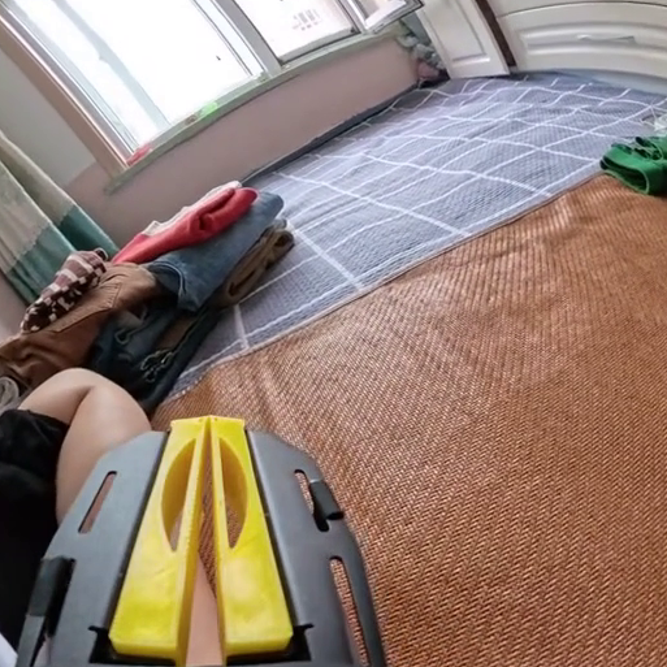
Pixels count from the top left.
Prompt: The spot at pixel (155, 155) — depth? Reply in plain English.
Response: Along the camera's viewing axis, the spot at pixel (155, 155) is 153.4 centimeters out.

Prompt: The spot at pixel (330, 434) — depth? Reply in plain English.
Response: Along the camera's viewing axis, the spot at pixel (330, 434) is 33.6 centimeters out.

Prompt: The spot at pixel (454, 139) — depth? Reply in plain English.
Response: Along the camera's viewing axis, the spot at pixel (454, 139) is 100.6 centimeters out.

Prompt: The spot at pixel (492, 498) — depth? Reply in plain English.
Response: Along the camera's viewing axis, the spot at pixel (492, 498) is 23.5 centimeters out.

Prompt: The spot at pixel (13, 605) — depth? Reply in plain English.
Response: Along the camera's viewing axis, the spot at pixel (13, 605) is 14.6 centimeters out.

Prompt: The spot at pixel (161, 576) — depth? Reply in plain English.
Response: Along the camera's viewing axis, the spot at pixel (161, 576) is 5.5 centimeters out.

